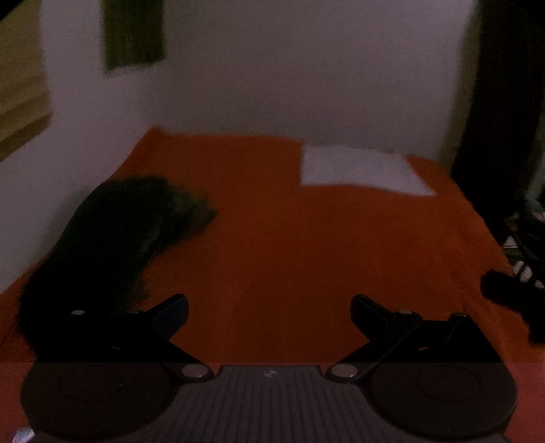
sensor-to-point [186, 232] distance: 24 inches
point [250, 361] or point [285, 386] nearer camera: point [285, 386]
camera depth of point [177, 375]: 2 inches
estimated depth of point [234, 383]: 2 inches
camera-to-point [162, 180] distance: 25 inches
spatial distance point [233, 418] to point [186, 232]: 24 inches
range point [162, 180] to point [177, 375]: 26 inches
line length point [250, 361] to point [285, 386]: 16 inches
